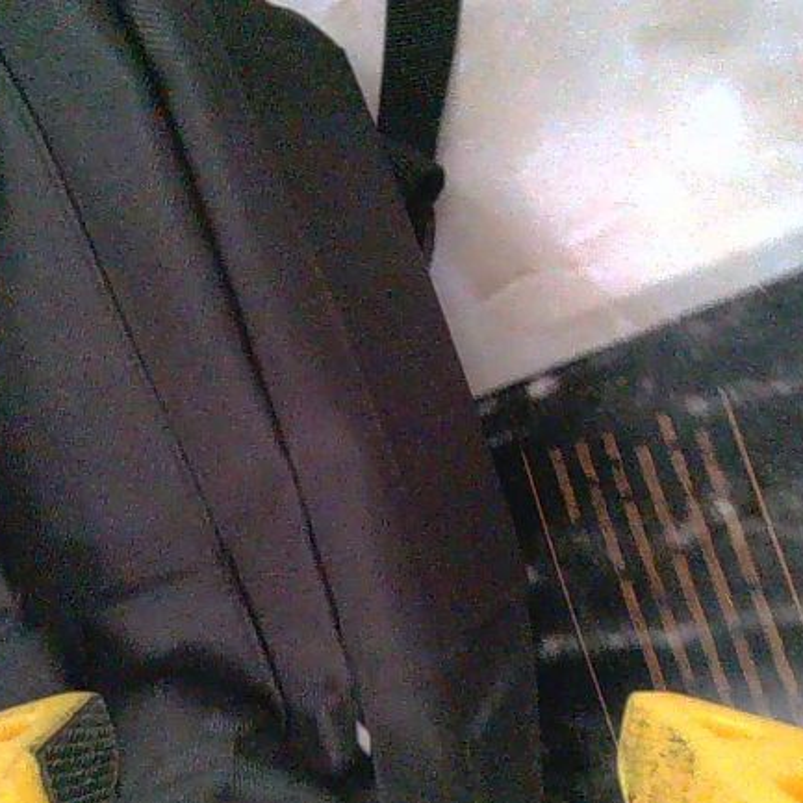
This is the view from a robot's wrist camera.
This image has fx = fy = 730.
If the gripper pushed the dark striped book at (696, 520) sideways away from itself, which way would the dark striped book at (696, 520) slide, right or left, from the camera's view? right
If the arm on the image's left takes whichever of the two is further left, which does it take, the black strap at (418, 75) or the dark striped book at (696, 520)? the black strap
